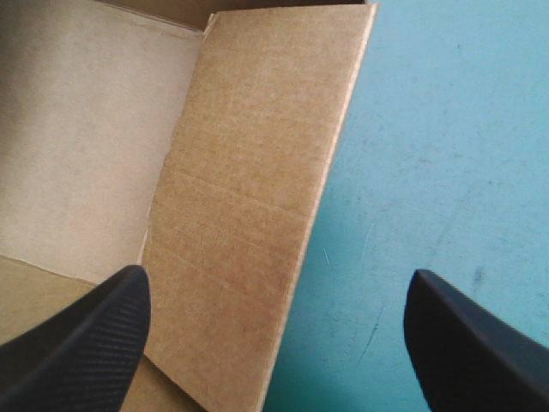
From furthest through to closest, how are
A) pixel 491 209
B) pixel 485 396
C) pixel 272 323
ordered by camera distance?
pixel 491 209 → pixel 272 323 → pixel 485 396

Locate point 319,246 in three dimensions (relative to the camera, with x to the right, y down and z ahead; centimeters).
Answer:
(3.0, 3.9, 27.2)

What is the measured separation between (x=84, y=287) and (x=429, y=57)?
0.863 feet

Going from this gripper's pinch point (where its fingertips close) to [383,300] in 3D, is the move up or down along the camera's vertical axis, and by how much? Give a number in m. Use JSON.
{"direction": "down", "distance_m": 0.040}

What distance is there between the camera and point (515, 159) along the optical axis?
0.27 meters

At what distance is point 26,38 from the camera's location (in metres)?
0.28

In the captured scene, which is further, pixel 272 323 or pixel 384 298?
pixel 384 298

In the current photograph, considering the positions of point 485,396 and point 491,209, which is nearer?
point 485,396

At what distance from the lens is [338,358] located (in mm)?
270

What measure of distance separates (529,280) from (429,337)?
0.20 meters

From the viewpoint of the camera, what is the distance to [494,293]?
266mm

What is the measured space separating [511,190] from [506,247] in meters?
0.04

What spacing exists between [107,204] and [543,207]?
0.902 feet

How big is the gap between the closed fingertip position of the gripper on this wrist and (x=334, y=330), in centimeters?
16.4

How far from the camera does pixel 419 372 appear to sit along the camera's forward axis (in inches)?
4.40

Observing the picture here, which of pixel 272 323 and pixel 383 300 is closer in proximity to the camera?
pixel 272 323

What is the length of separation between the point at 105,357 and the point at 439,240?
0.23 meters

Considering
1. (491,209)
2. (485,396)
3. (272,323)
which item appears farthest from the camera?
(491,209)

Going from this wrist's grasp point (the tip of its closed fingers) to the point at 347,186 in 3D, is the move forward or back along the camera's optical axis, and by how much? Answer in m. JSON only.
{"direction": "forward", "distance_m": 0.150}

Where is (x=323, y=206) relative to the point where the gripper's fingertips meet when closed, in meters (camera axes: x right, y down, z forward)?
(0.031, -0.019, 0.150)

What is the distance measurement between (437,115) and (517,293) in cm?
12.1

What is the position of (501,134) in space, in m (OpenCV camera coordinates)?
(0.143, -0.033, 0.269)

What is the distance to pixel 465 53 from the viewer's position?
0.27 m

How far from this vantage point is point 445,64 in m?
0.27

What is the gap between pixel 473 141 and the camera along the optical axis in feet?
0.88

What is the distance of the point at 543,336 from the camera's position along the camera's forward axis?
0.866 ft

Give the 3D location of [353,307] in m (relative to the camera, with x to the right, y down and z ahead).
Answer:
(0.051, 0.077, 0.270)
